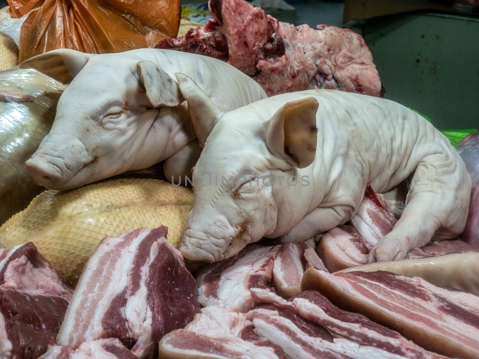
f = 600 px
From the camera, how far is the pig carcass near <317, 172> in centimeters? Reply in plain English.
The distance from the camera to the pig carcass near <317, 172> is 91 cm.
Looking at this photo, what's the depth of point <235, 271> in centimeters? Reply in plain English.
From where the picture was taken, point <235, 271> is about 89 cm away.
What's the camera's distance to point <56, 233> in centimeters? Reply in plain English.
The estimated depth of point <56, 233> from the camera is 84 cm.
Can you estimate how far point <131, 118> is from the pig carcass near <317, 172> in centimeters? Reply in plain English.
From the pig carcass near <317, 172> to point <131, 118> it is 29 cm.
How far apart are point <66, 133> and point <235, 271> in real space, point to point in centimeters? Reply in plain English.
From point <66, 133> to point <235, 271> it is 32 cm.
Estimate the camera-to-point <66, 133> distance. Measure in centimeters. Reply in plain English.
In this image, the depth of point <66, 133> is roughly 85 cm.
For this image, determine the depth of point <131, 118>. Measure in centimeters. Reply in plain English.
Point <131, 118> sits 90 cm from the camera.
